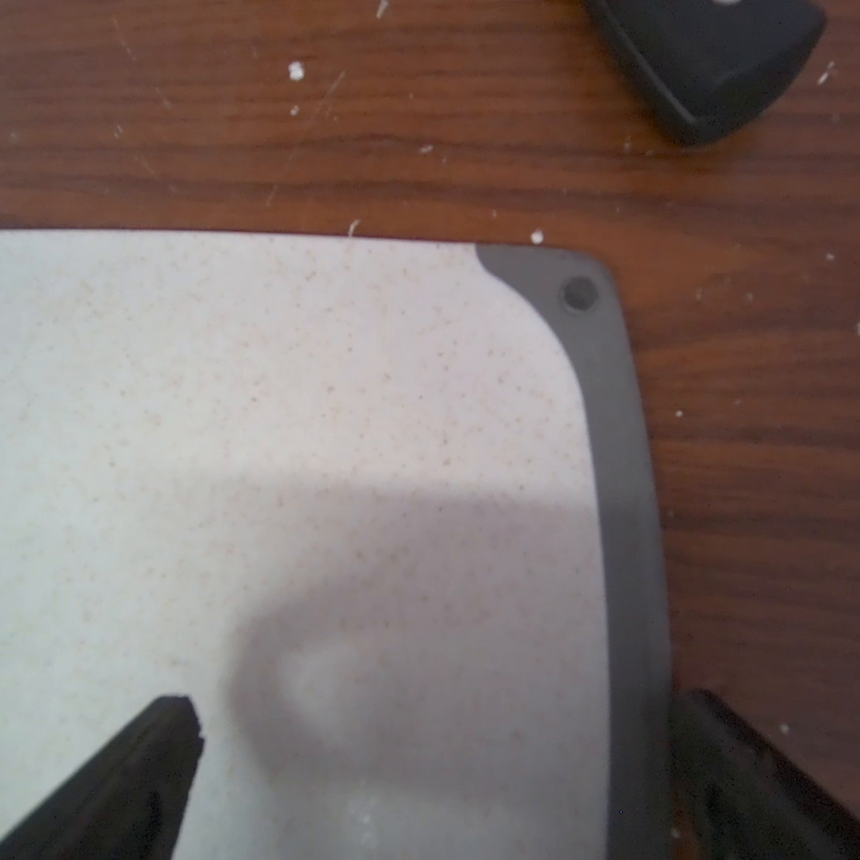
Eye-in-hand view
Q: lateral offset of the cutting board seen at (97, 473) from the end effector's fingertips. Report lengths in mm. Tell me briefly.

About 80 mm left.

Along the gripper's own up/down axis, how far is the cutting board from the gripper's pointing line, in mm? Tell me briefly.

It's 26 mm up.

How far is the cutting board beyond where the jaws currently end, along the gripper axis, in mm? Tell me briefly.

About 40 mm along the axis.

